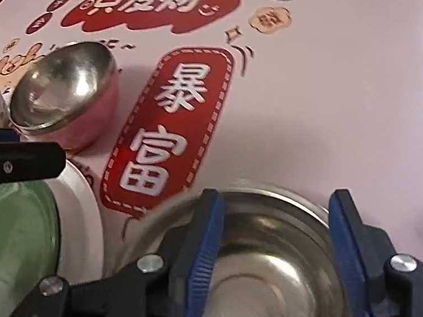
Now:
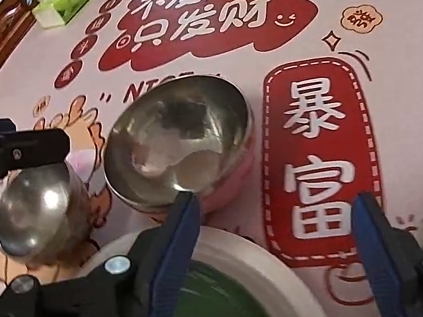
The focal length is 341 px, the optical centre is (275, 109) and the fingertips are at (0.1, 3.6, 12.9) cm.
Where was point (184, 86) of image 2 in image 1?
[77, 50]
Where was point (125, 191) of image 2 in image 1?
[16, 116]
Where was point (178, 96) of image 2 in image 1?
[71, 57]
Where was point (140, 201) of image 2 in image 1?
[19, 124]
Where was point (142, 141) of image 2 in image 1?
[44, 85]
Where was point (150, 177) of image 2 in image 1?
[40, 111]
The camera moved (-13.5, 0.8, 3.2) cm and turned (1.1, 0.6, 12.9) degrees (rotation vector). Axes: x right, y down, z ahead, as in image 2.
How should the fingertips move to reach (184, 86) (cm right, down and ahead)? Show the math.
In image 1: (77, 50)
Lens distortion: too large to triangulate
Depth by eye ≈ 27.7 cm
Right of the camera ≈ -7.6 cm
Down from the camera ≈ -1.9 cm
From the fingertips = (right, down, depth) - fingertips = (-7.6, -1.9, 27.7) - (0.1, 3.6, 12.9) = (-7.7, -5.5, 14.8) cm
Would closing now pinch that exact spot? no
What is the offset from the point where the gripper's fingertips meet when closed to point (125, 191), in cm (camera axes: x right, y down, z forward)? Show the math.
In image 1: (16, 116)
Lens distortion: too large to triangulate
Depth by eye ≈ 21.9 cm
Right of the camera ≈ -10.6 cm
Down from the camera ≈ 5.8 cm
From the fingertips = (right, down, depth) - fingertips = (-10.6, 5.8, 21.9) - (0.1, 3.6, 12.9) = (-10.7, 2.2, 9.0) cm
Would closing now pinch that exact spot? no
